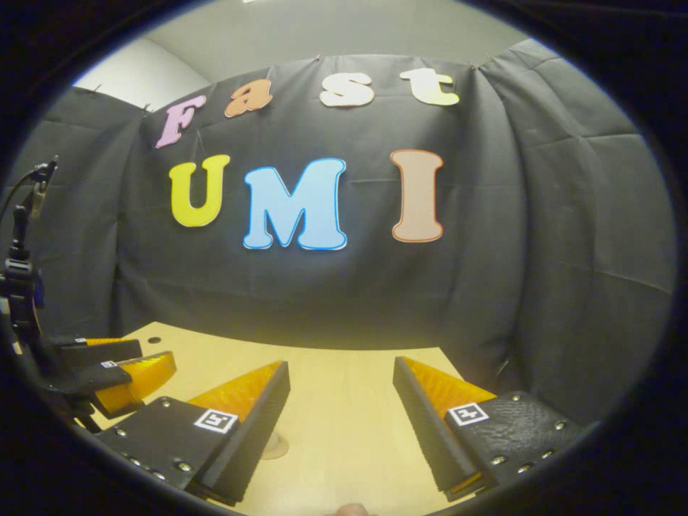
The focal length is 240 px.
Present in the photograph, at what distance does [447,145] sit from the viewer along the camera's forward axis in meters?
0.61

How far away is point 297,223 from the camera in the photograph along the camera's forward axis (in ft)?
2.23

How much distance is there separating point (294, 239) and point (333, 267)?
6.18 inches

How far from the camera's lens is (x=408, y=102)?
2.011 ft

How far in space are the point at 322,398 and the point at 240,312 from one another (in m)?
0.47

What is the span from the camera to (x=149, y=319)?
0.78 meters

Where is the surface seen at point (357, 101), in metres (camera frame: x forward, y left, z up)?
(0.637, -0.053, 0.634)

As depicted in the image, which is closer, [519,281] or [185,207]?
[519,281]

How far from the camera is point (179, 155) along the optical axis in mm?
707

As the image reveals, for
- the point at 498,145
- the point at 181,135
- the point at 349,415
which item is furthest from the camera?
the point at 181,135

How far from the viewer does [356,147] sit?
646 millimetres

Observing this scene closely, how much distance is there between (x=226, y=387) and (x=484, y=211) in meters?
0.74

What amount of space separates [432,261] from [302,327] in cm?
47.6

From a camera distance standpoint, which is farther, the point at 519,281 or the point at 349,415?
the point at 519,281

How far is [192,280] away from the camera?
74.9 centimetres

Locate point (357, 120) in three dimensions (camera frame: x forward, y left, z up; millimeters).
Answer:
(639, -51, 524)

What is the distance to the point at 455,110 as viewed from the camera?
592 millimetres

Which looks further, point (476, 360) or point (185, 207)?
point (185, 207)

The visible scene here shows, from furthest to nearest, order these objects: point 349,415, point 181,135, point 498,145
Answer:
1. point 181,135
2. point 498,145
3. point 349,415

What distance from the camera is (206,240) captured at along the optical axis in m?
0.73

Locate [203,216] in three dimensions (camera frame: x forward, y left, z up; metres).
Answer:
(0.729, 0.523, 0.179)

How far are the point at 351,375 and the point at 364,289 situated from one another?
0.29m

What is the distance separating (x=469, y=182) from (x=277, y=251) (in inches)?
25.77
